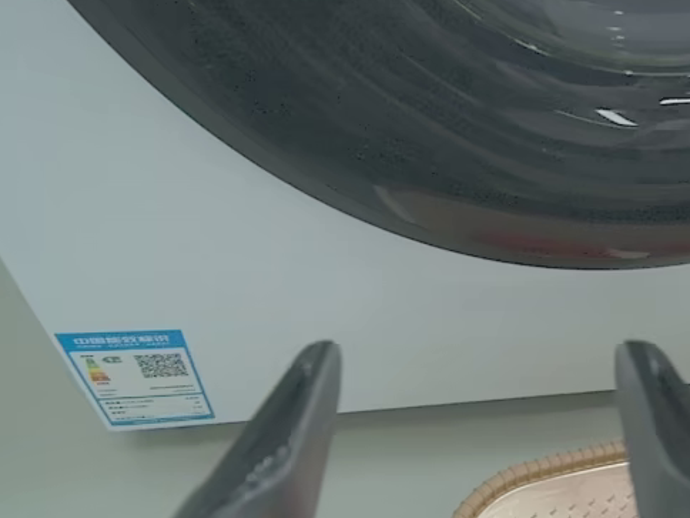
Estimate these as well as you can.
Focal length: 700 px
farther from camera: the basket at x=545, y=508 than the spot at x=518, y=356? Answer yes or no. no
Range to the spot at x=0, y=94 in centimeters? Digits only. 31.9
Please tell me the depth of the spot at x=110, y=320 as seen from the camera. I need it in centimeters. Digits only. 42.8
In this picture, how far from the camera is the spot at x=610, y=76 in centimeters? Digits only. 30.1
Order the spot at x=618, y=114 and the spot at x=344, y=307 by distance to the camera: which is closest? spot at x=618, y=114
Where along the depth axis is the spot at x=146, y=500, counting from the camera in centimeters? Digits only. 52.0
